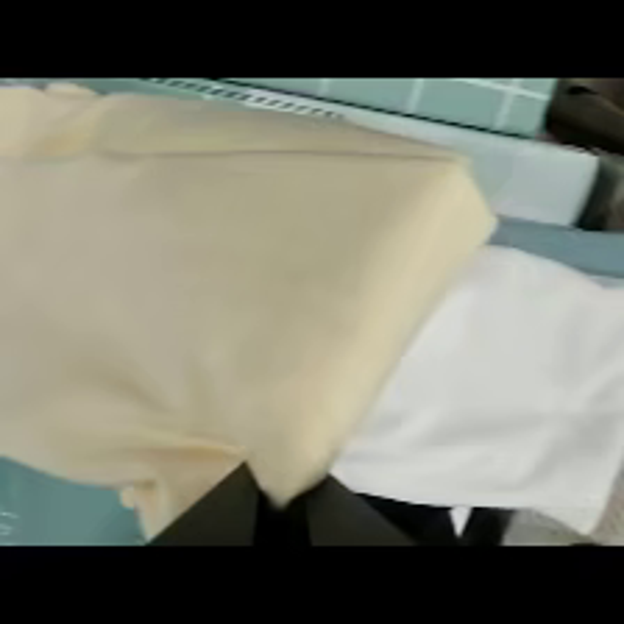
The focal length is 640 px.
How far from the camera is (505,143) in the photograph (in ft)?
1.290

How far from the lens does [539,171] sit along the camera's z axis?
400 millimetres

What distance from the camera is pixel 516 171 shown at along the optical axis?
0.400 meters

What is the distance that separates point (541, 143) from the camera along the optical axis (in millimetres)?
395

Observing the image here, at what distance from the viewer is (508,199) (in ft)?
1.329

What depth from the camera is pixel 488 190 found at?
403mm

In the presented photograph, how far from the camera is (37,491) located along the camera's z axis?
1.545ft

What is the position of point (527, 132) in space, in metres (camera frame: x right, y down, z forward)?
(0.158, -0.132, 0.393)

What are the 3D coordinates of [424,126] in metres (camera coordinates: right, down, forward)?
(0.094, -0.135, 0.390)

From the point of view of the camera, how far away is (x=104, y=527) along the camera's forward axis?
1.590 feet

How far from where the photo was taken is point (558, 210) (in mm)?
409
